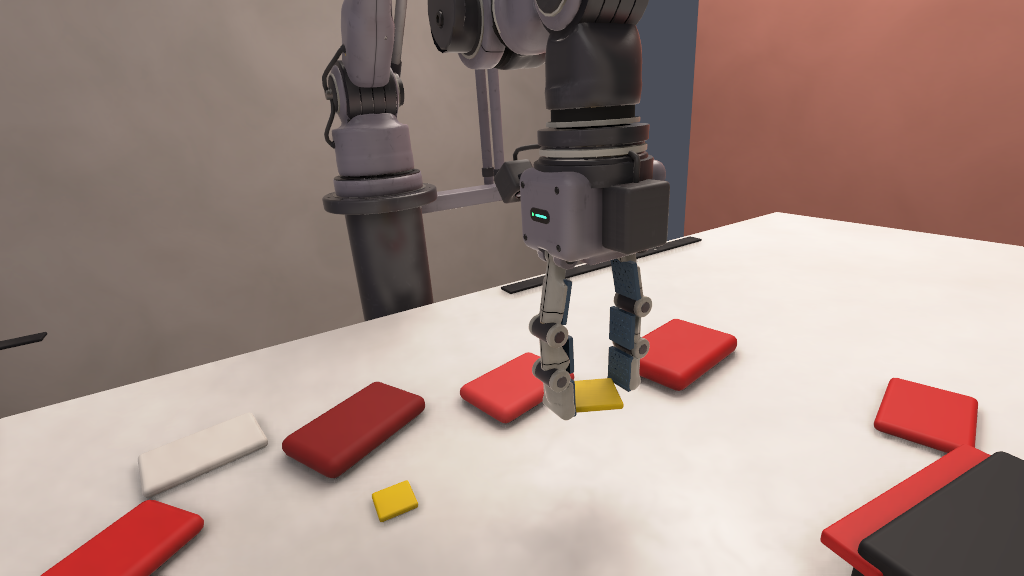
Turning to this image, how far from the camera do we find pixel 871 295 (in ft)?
2.082

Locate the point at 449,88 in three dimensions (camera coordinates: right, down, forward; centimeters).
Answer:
(-28.1, -89.7, 212.7)

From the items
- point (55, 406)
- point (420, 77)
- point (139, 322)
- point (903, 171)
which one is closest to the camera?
point (55, 406)

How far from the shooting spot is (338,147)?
664 mm

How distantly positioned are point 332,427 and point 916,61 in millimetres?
1719

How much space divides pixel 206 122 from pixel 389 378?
1684mm

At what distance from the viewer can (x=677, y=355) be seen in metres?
0.478

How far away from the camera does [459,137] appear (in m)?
2.213

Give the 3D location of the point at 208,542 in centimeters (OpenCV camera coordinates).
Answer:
(-20.6, 17.3, 32.1)

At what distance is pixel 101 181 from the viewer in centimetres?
159.6

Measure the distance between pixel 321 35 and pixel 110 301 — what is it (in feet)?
4.087

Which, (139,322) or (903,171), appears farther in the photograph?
(139,322)

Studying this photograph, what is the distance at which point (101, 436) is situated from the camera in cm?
44.4

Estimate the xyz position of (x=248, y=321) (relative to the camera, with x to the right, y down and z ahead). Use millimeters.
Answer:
(-1087, 138, 1951)

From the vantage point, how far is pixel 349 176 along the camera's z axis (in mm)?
678

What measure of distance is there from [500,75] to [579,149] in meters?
2.194

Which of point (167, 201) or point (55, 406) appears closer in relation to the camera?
point (55, 406)

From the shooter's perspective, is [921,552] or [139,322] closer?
[921,552]

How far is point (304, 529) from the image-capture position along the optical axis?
1.071ft

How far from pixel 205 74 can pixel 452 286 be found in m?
1.306

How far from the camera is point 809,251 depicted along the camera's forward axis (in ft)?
2.711

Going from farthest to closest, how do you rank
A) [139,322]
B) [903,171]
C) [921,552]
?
[139,322]
[903,171]
[921,552]

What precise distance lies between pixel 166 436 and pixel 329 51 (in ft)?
5.916
